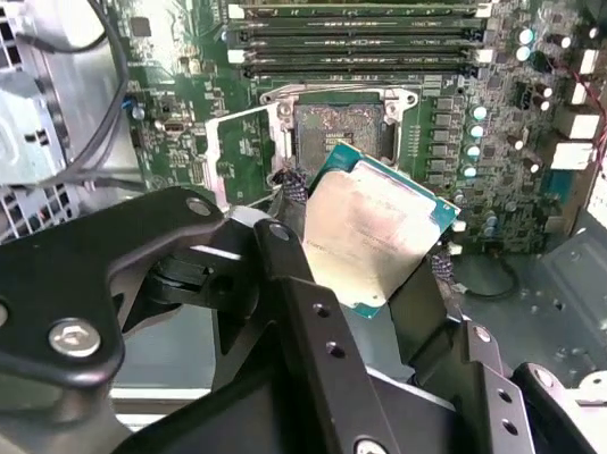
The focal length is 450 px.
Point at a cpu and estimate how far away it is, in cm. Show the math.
Location: (377, 237)
Edge pixels: (308, 197), (416, 265)
Span in the image = sqrt((416 - 308)^2 + (265 - 197)^2) = 128 px
Actual span ≈ 4.2 cm
Distance = focal length * actual span / span in the image = 450 * 4.2 / 128 = 14.8 cm
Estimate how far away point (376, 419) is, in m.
0.07
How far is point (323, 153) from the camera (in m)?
0.31
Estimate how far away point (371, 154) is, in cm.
31.2
